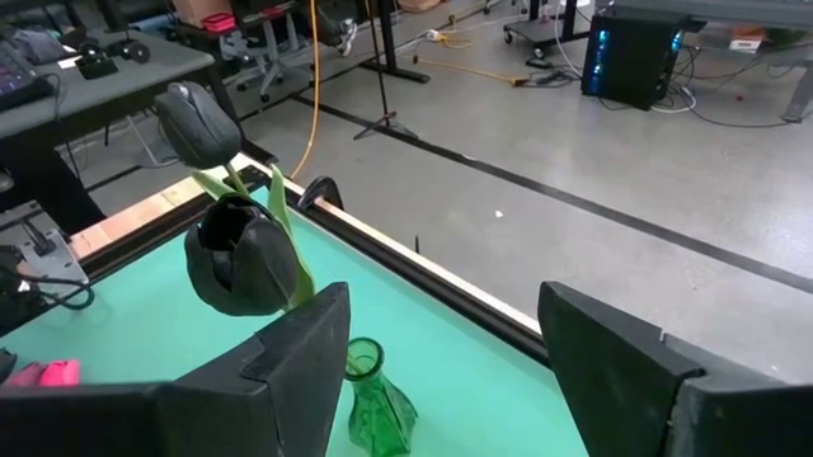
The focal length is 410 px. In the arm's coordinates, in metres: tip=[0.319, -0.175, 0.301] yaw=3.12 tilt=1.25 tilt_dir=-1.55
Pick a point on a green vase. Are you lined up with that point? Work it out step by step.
Green vase: at (382, 417)
Going straight down, the gripper lands: below the picture
Gap right in the picture ≈ -0.065 m
Gap up in the picture ≈ 0.092 m
Picture right, in the arm's axes = (cos(yaw), sin(yaw)) = (cos(3.12), sin(3.12)) = (-1.000, 0.022)
Picture up, in the arm's axes = (-sin(yaw), cos(yaw)) = (-0.022, -1.000)
Move = gap right · picture right + gap up · picture up = -0.065 · (-1.000, 0.022) + 0.092 · (-0.022, -1.000) = (0.063, -0.093) m
Goal = tip + move = (0.319, -0.175) + (0.063, -0.093) = (0.382, -0.268) m
Length of the move = √(0.063² + (-0.093)²) = 0.112 m
Lined up (within 0.02 m)? 0.112 ≥ 0.02, so no
